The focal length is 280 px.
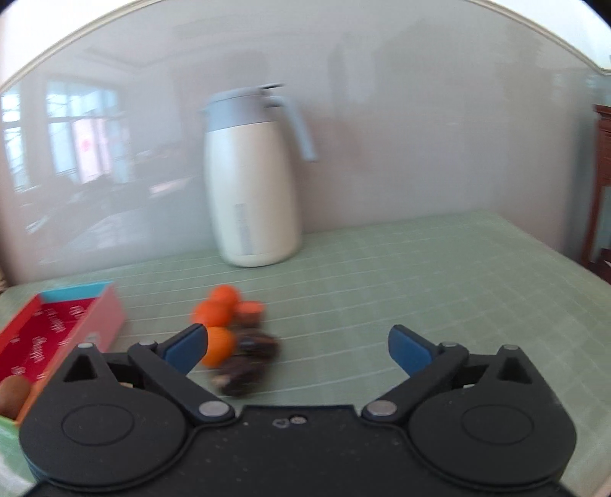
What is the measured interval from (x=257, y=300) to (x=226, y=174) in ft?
0.57

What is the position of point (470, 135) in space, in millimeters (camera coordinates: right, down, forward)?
(363, -263, 481)

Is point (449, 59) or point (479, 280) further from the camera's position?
point (449, 59)

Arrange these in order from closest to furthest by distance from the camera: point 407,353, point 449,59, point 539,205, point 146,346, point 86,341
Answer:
point 146,346, point 407,353, point 86,341, point 449,59, point 539,205

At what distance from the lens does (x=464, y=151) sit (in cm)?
49.5

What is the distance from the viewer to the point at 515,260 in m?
0.34

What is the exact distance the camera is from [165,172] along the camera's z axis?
464 mm

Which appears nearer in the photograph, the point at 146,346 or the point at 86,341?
the point at 146,346

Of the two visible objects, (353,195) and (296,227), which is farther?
(353,195)

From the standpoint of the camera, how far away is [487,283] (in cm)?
30.4

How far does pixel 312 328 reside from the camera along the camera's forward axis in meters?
0.28

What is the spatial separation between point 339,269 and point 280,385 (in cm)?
20.2

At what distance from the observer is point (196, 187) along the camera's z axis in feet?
1.58

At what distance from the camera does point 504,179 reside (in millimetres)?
525

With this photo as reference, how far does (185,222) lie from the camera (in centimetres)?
50.5

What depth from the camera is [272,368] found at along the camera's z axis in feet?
0.79

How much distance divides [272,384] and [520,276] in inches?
13.41

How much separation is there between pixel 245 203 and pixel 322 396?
0.27m

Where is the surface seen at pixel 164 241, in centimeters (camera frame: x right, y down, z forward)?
(-26.5, -3.7, 51.4)

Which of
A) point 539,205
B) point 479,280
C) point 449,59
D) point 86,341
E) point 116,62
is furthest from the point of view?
point 539,205

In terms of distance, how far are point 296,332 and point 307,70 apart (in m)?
0.42

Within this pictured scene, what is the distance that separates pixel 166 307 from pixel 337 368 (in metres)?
0.24

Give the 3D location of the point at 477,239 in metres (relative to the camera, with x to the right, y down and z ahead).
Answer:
(0.303, -0.034, 0.415)
